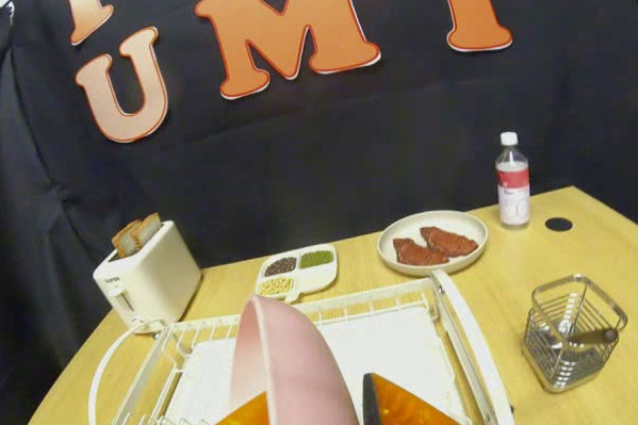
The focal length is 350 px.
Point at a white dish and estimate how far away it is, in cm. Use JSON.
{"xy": [456, 222], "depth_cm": 64.0}
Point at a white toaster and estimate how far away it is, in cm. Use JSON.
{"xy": [148, 280], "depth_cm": 51.6}
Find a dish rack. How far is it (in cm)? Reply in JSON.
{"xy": [399, 330], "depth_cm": 42.0}
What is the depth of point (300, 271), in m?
0.63
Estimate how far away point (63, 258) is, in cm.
76.9
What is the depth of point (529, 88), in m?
0.61
